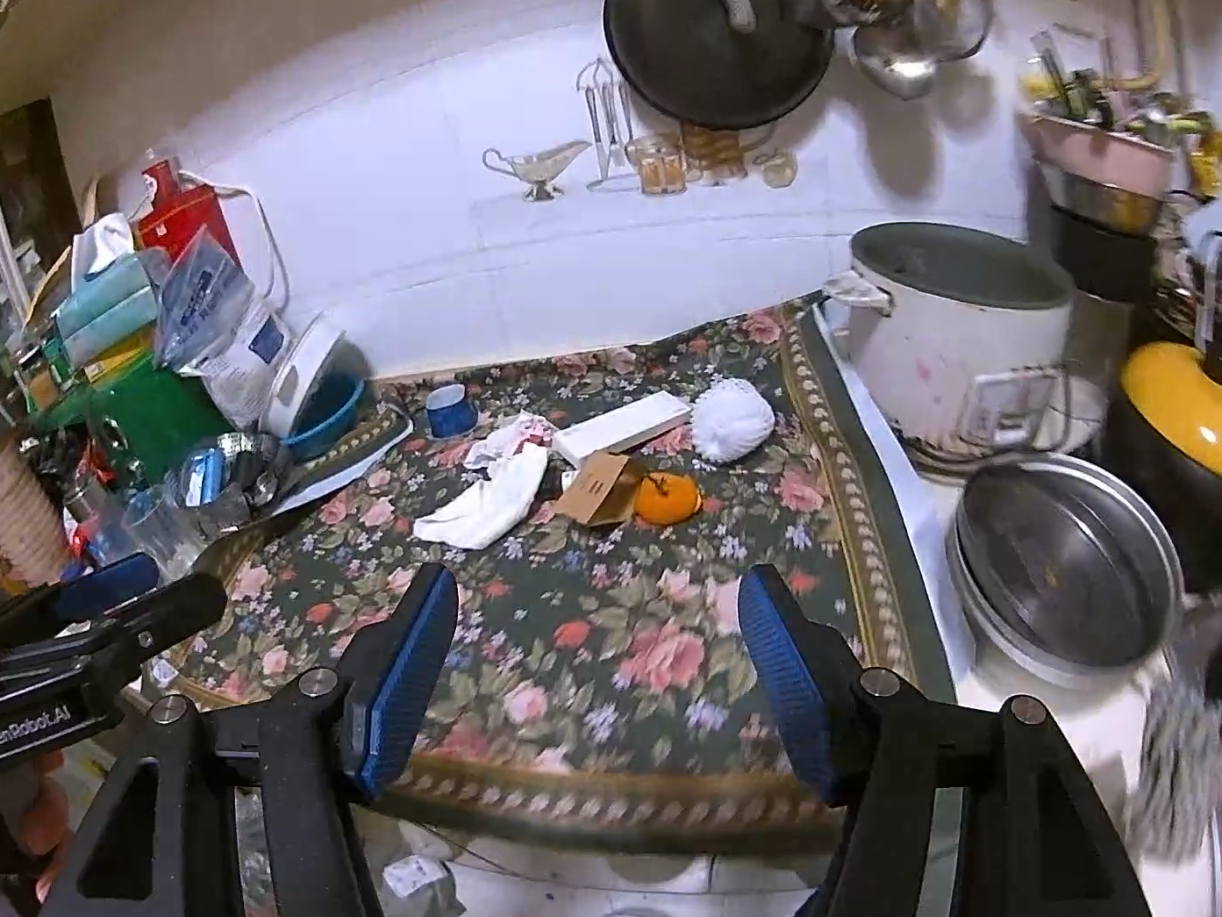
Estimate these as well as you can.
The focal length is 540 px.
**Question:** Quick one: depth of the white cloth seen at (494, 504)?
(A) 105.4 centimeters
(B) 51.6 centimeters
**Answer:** B

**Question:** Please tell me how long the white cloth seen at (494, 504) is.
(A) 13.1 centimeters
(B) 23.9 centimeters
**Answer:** A

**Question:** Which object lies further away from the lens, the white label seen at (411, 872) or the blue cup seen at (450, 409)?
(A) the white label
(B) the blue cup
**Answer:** A

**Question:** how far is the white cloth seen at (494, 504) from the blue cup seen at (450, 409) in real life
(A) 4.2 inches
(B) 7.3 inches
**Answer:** B

